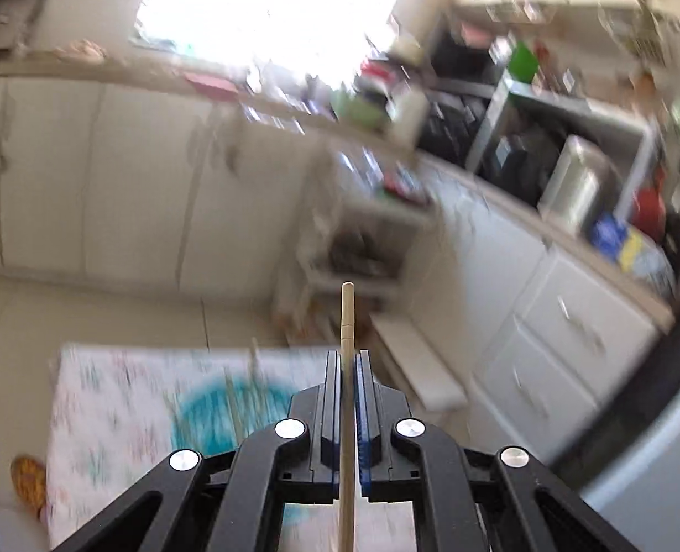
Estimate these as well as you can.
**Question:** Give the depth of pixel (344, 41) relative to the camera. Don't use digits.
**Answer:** One hundred forty-one centimetres

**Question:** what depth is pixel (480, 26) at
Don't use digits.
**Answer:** One hundred thirty centimetres

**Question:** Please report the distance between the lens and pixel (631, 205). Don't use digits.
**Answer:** Sixty-five centimetres

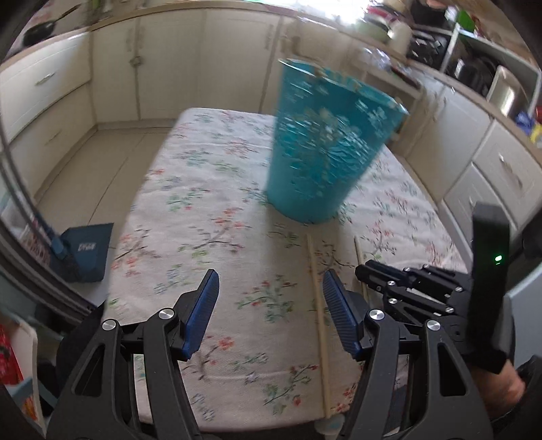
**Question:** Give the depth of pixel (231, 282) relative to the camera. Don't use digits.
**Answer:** Eighteen centimetres

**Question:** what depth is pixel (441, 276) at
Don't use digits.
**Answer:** Fifteen centimetres

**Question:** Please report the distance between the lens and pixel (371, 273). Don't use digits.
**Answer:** Eighteen centimetres

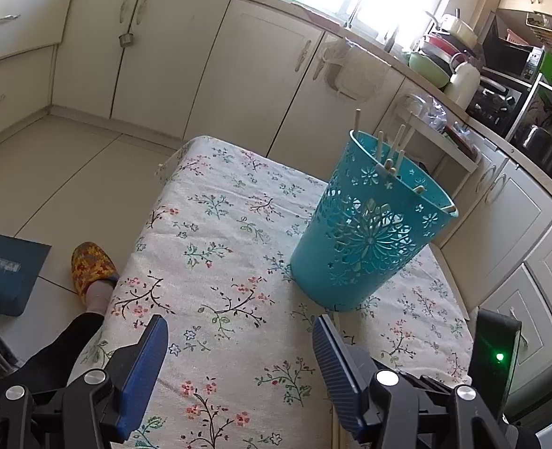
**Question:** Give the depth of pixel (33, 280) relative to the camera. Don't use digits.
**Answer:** Fifty-two centimetres

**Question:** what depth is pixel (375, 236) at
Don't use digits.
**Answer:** Twenty-four centimetres

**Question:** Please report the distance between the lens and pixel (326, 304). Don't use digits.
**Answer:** Thirty centimetres

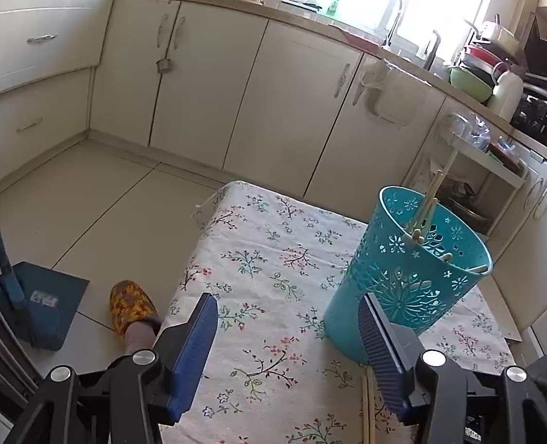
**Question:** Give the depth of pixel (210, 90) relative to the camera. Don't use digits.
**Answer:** One hundred ten centimetres

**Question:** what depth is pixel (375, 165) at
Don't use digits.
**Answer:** One hundred seventeen centimetres

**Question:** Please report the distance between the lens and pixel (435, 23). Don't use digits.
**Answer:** One hundred twenty-five centimetres

